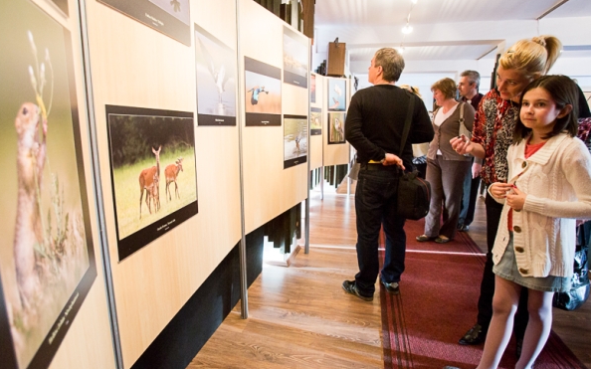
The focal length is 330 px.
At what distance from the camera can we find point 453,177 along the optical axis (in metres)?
3.44

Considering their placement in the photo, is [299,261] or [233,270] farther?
[299,261]

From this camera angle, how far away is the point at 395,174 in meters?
2.31

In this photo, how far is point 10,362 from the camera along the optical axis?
1.25 ft

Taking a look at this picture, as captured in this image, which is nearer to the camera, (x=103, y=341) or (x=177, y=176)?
(x=103, y=341)

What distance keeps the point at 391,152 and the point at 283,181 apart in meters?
0.89

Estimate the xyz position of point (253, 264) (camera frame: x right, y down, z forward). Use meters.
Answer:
(-0.37, 0.68, 2.84)

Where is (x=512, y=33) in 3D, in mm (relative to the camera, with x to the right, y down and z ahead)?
(4303, -3000, 6608)

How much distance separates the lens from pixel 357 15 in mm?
6332

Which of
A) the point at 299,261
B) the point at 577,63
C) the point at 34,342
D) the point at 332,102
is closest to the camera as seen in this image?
the point at 34,342

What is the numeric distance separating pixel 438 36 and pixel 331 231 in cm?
538

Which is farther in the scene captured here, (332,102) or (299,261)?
(332,102)

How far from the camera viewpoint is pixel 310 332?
7.13 feet

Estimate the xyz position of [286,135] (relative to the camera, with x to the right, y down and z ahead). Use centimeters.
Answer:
(-8, -39, 266)

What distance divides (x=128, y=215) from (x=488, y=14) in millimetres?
7519

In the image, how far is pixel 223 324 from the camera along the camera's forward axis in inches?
88.3

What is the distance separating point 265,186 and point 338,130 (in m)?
2.88

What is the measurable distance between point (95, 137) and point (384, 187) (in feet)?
6.06

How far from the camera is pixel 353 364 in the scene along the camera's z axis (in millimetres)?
1895

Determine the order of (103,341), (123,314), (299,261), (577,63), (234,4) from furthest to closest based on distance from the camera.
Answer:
(577,63) → (299,261) → (234,4) → (123,314) → (103,341)

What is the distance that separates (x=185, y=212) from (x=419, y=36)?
7.51m

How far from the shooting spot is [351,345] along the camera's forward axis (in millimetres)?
2057

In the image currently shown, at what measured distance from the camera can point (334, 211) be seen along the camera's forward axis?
208 inches
